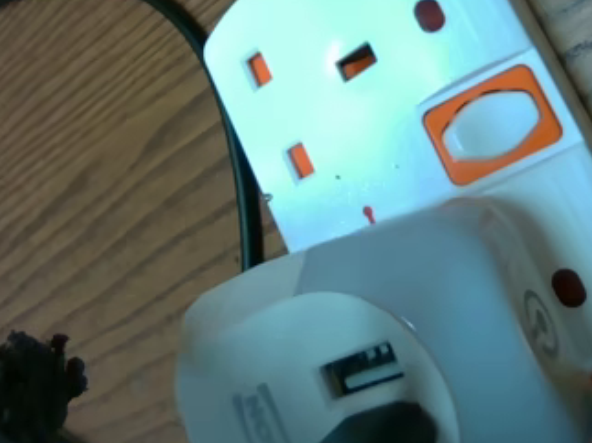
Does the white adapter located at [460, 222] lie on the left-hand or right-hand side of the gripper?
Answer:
From what I can see, right.
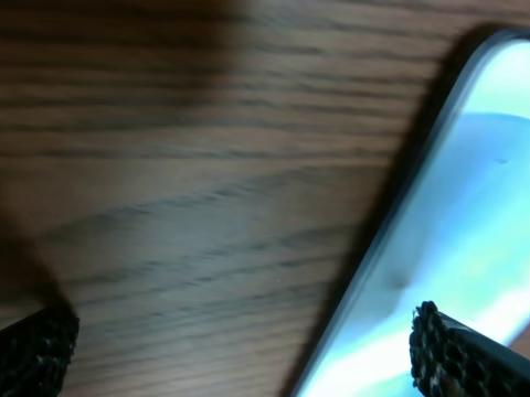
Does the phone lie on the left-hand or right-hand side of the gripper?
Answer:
From what I can see, right.
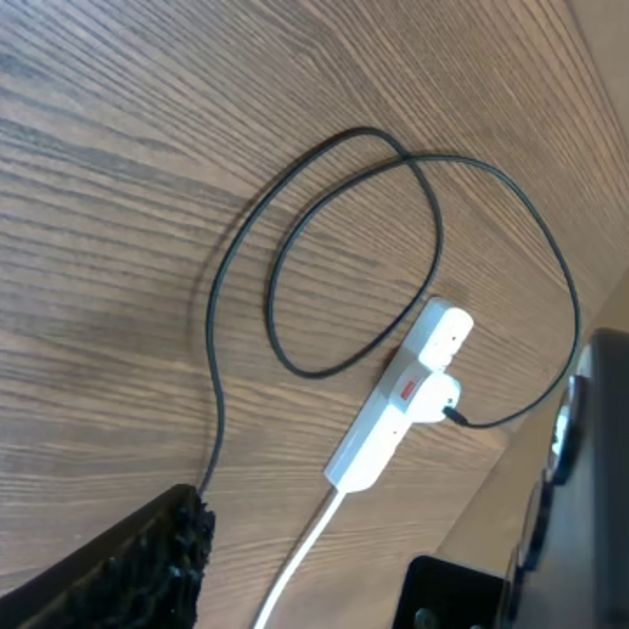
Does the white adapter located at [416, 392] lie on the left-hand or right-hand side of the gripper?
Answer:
From what I can see, right.
